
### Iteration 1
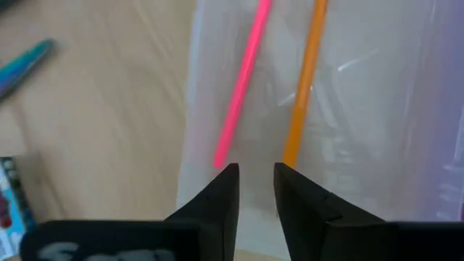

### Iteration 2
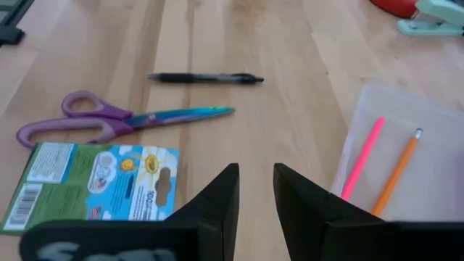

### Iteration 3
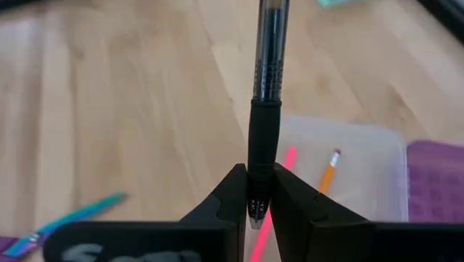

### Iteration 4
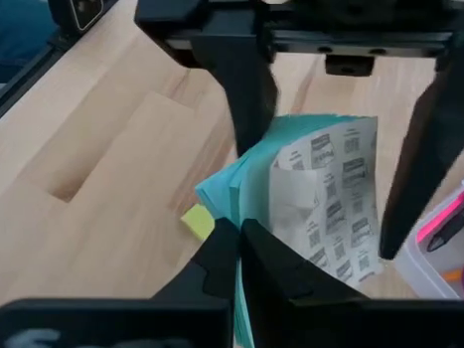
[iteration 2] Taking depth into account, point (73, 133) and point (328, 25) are 40.3 centimetres apart.
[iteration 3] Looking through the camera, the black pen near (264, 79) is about 8.4 centimetres away.
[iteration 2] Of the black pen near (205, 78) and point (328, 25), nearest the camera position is the black pen near (205, 78).
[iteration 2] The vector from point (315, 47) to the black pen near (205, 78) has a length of 18.4 centimetres.
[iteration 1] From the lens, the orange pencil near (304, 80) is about 14.8 centimetres away.
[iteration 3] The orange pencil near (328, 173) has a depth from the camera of 23.9 centimetres.
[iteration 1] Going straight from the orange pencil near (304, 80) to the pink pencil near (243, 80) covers 3.9 centimetres.
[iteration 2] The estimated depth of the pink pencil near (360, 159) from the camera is 25.3 centimetres.
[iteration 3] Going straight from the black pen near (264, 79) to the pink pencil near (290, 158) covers 17.7 centimetres.
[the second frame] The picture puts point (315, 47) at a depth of 35.7 centimetres.
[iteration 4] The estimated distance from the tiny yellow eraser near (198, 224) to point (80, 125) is 13.2 centimetres.
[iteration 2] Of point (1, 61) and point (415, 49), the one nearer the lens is point (1, 61).
